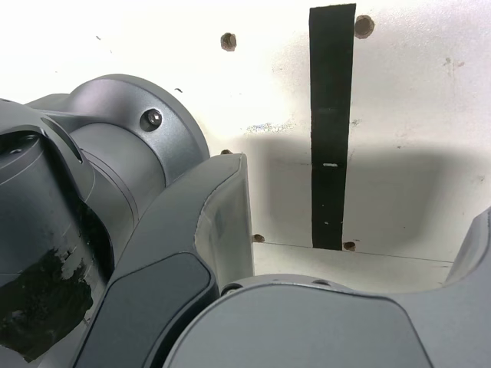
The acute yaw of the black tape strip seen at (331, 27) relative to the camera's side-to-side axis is 82°.
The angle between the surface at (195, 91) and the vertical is 90°.
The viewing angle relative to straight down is 37°.
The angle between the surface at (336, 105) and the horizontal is 0°.
